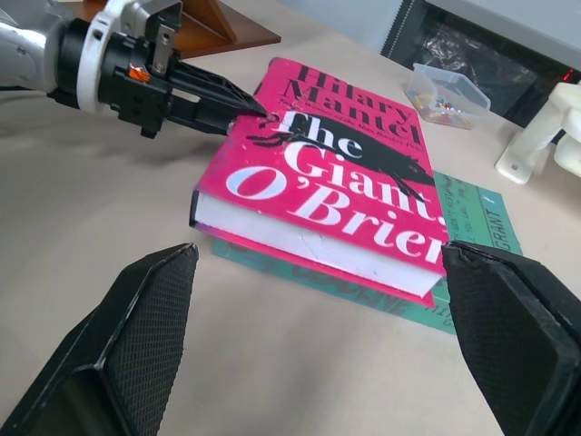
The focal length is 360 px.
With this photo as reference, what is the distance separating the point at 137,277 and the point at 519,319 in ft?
0.246

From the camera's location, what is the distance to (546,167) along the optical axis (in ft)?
1.697

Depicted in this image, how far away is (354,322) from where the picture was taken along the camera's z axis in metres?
0.245

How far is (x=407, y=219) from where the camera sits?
0.249 meters

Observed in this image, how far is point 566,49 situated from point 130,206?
79.8 centimetres

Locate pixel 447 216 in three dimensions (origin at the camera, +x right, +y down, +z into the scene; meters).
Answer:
(0.146, -0.001, 0.321)

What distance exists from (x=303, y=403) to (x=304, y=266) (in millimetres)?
85

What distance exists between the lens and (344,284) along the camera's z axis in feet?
0.820

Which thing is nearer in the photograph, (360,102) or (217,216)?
(217,216)

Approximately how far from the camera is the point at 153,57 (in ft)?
0.784

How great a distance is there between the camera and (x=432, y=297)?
0.244m

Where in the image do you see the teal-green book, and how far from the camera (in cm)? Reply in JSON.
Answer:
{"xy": [473, 218], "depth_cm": 33.2}

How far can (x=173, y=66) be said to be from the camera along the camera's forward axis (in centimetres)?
25.0

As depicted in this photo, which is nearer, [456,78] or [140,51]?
[140,51]

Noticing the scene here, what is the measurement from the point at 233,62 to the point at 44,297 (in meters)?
0.387

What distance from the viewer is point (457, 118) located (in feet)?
1.704

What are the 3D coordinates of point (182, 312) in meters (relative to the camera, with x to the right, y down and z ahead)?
(-0.026, 0.024, 0.091)

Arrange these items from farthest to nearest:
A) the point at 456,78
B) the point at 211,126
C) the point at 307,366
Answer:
the point at 456,78, the point at 211,126, the point at 307,366
